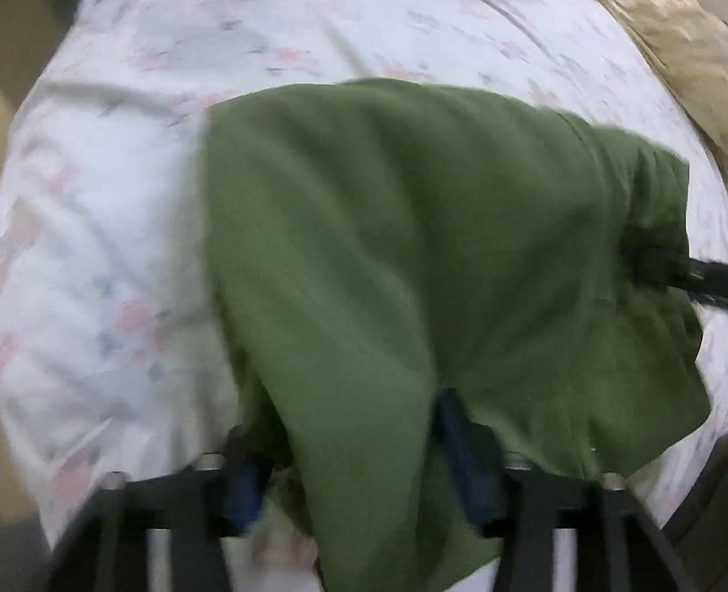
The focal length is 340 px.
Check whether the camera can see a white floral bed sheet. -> yep
